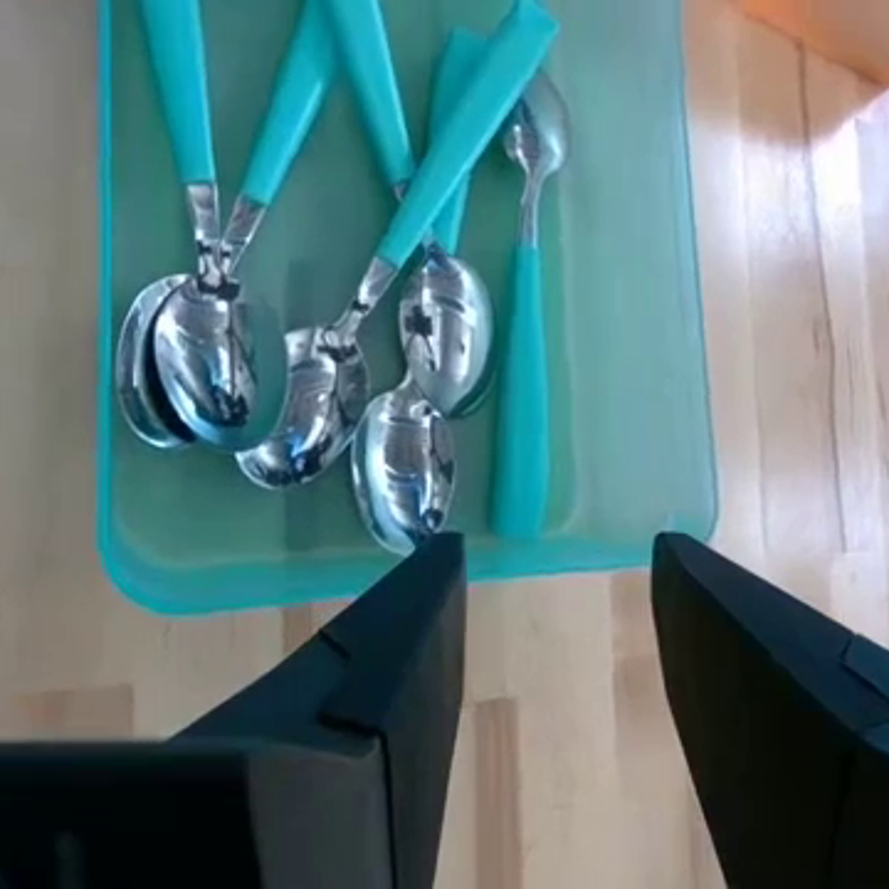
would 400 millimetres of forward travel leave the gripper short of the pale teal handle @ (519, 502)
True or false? False.
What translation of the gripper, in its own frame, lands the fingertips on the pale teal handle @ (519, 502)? You'd move 5 millimetres left, 67 millimetres down and 172 millimetres forward.
